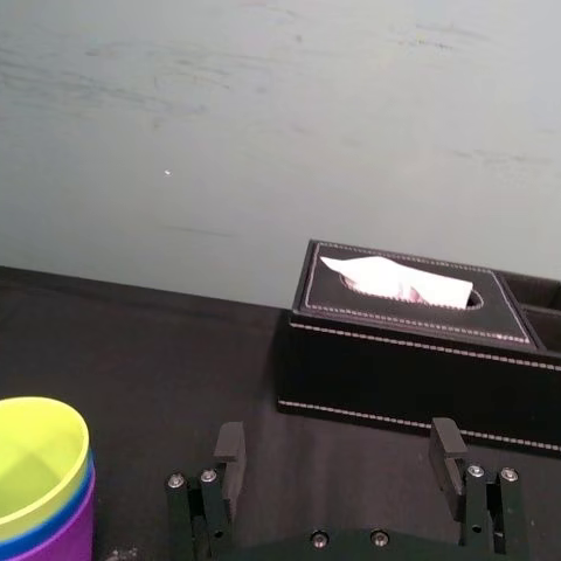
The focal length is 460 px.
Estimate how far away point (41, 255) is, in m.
0.792
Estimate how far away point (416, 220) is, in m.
0.696
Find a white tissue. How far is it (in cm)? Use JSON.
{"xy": [382, 277], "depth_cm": 36.2}
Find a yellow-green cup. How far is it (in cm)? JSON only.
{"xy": [8, 464], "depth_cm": 21.5}
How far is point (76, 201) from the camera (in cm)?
73.8
